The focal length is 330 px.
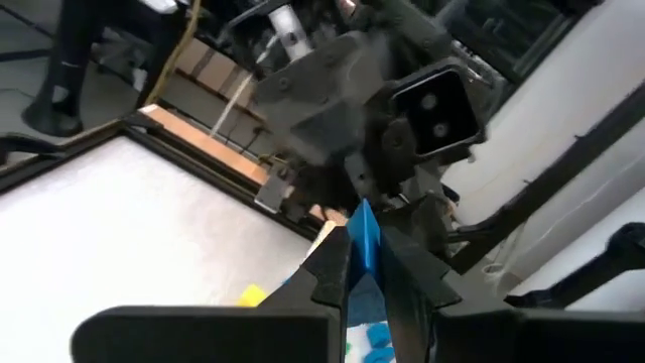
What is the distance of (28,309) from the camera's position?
0.328 metres

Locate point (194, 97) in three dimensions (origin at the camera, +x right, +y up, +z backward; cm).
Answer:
(-113.3, 75.6, -280.5)

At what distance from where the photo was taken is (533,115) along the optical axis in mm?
2752

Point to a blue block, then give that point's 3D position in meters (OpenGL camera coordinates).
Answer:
(363, 240), at (0.011, -0.017, -0.099)

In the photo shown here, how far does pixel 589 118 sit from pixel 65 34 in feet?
11.491

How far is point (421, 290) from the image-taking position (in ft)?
0.211

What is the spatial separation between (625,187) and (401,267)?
3.484 metres

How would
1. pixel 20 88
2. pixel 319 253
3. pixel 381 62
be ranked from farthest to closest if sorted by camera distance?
pixel 20 88, pixel 381 62, pixel 319 253

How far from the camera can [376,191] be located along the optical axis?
0.194 m

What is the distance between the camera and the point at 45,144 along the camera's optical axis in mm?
458

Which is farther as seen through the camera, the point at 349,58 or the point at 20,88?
the point at 20,88

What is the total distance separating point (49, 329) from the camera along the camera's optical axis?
324 mm

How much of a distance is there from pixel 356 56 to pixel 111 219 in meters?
0.454

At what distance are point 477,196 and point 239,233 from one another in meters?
2.904

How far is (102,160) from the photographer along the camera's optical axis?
0.530 metres

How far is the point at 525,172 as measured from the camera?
9.339 feet

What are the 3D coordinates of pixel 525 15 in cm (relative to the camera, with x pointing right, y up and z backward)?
(174.9, 147.7, -281.8)

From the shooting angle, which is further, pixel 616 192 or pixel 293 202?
pixel 616 192
